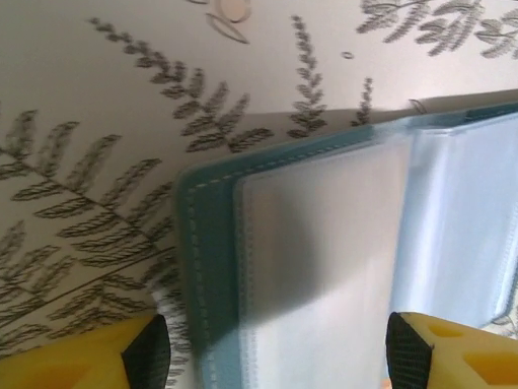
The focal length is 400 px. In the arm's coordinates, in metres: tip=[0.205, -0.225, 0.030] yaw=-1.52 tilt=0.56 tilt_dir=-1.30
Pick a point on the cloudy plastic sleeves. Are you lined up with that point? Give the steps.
Cloudy plastic sleeves: at (327, 277)
Going straight down, the gripper lands at: (266, 319)
Gap right in the image ≈ 0.019 m
Gap up in the image ≈ 0.005 m
Image right, in the arm's axes = (cos(yaw), sin(yaw)) = (cos(-1.52), sin(-1.52)) = (0.051, -0.999)
Image up, in the arm's axes = (-sin(yaw), cos(yaw)) = (0.999, 0.051)
Move = gap right * image right + gap up * image up = 0.019 * (0.051, -0.999) + 0.005 * (0.999, 0.051) = (0.006, -0.019) m
Goal = tip + move = (0.205, -0.225) + (0.006, -0.019) = (0.211, -0.244) m
Distance to move = sqrt(0.006^2 + (-0.019)^2) = 0.01992 m
Lined up (within 0.02 m)? 0.01992 < 0.02, so yes
